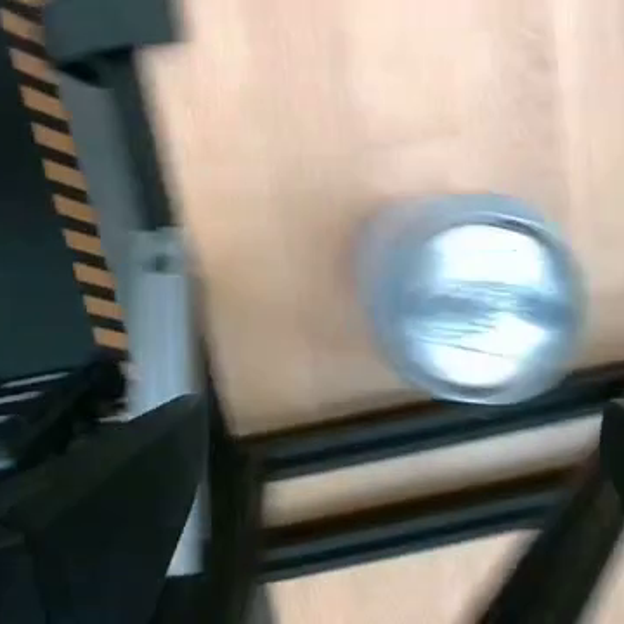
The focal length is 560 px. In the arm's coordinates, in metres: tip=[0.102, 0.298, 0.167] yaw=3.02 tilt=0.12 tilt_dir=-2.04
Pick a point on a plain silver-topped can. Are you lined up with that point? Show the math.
Plain silver-topped can: at (472, 293)
Where the gripper would land: (381, 331)
Gap right in the image: about 0.025 m
Gap up in the image: about 0.012 m
Image right, in the arm's axes = (cos(yaw), sin(yaw)) = (cos(3.02), sin(3.02)) = (-0.993, 0.121)
Image up, in the arm's axes = (-sin(yaw), cos(yaw)) = (-0.121, -0.993)
Move = gap right * image right + gap up * image up = 0.025 * (-0.993, 0.121) + 0.012 * (-0.121, -0.993) = (-0.026, -0.009) m
New position = tip + move = (0.102, 0.298) + (-0.026, -0.009) = (0.076, 0.289) m
Distance to move = sqrt((-0.026)^2 + (-0.009)^2) = 0.028 m
Lined up (within 0.02 m)? 0.028 >= 0.02, so no
